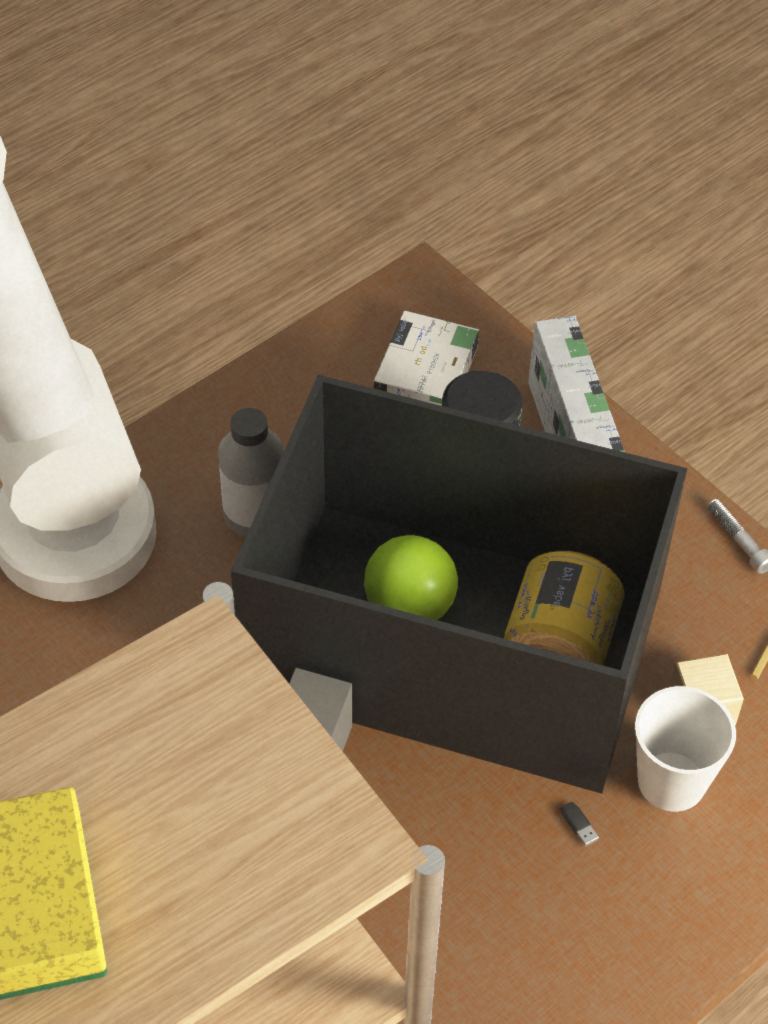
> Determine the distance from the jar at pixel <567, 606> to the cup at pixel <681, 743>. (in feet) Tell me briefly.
Approximately 0.5 ft.
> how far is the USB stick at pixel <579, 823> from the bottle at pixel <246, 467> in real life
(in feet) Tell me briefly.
Roughly 1.3 ft.
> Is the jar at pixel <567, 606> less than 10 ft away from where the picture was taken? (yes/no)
Yes.
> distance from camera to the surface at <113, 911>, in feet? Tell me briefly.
Around 3.5 ft.
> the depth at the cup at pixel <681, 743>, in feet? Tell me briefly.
Roughly 5.1 ft from the viewpoint.
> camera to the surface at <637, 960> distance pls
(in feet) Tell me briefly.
That's 4.8 ft.
